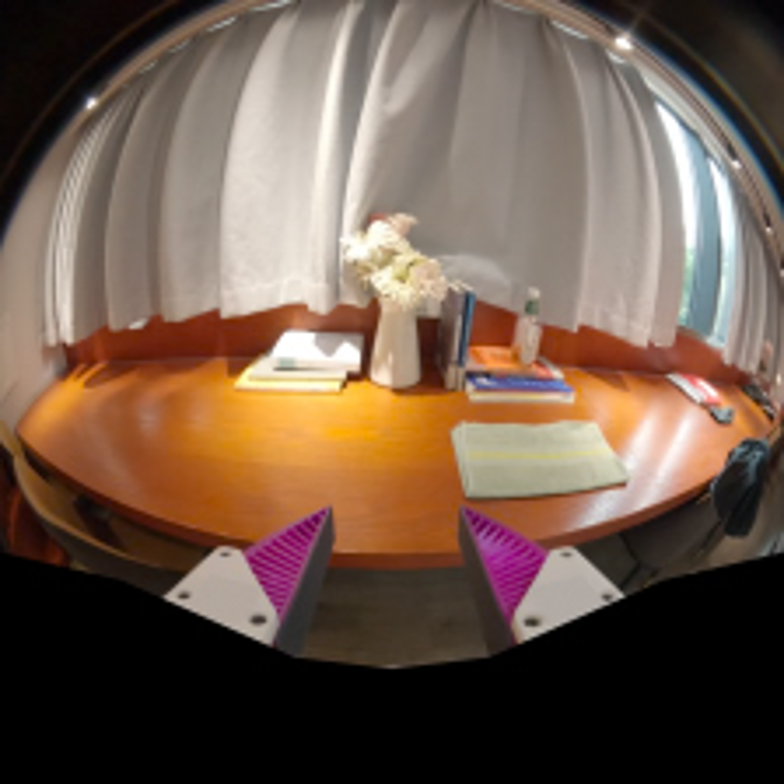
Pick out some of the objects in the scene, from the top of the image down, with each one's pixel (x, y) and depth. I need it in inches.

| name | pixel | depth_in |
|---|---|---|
| white flower bouquet | [383, 257] | 22.6 |
| book | [449, 327] | 27.9 |
| clear bottle | [526, 341] | 27.7 |
| book | [299, 348] | 29.8 |
| white vase | [393, 355] | 27.8 |
| book | [481, 358] | 30.6 |
| book | [264, 369] | 29.4 |
| book | [243, 383] | 27.8 |
| book | [477, 383] | 28.1 |
| folded green cloth | [495, 460] | 20.2 |

